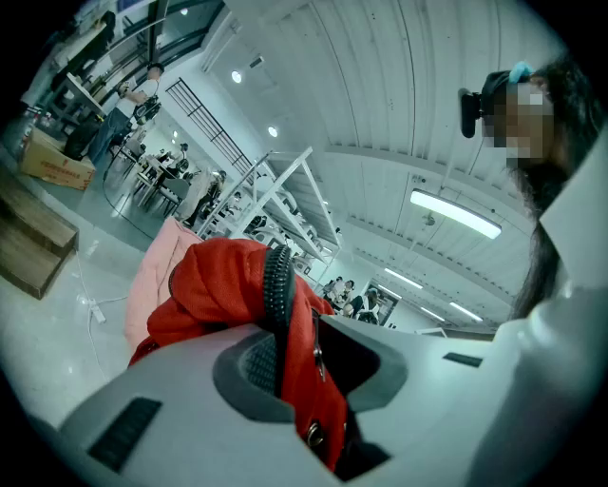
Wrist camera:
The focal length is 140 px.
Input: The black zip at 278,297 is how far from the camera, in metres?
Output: 0.09 metres
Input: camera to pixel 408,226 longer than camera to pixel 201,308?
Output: yes
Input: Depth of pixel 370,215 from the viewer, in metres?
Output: 2.98 metres
